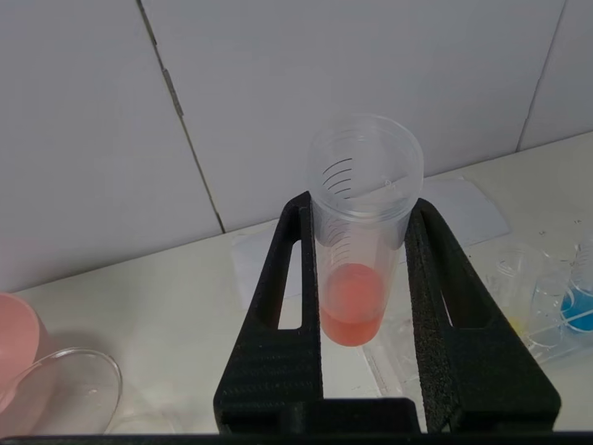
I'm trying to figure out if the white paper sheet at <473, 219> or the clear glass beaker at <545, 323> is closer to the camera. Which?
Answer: The clear glass beaker.
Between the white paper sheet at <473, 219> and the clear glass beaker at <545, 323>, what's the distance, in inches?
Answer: 5.5 in.
